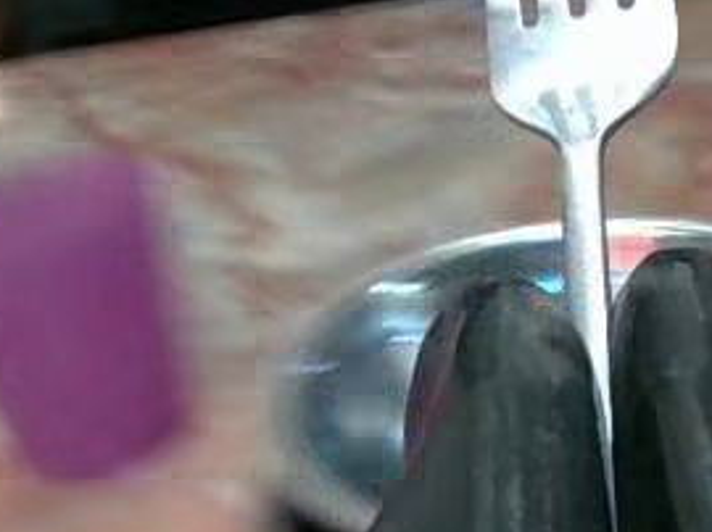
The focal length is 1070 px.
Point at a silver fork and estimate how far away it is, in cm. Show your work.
Location: (570, 72)
Opposite edges: (495, 98), (663, 83)
Apparent size = sqrt((663 - 495)**2 + (98 - 83)**2) = 169 px
Physical size ~ 2.1 cm
Distance from the camera = focal length * physical size / apparent size = 1070 * 2.1 / 169 = 13.3 cm
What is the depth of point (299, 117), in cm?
66.4
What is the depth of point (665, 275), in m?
0.097
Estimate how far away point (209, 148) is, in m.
0.630
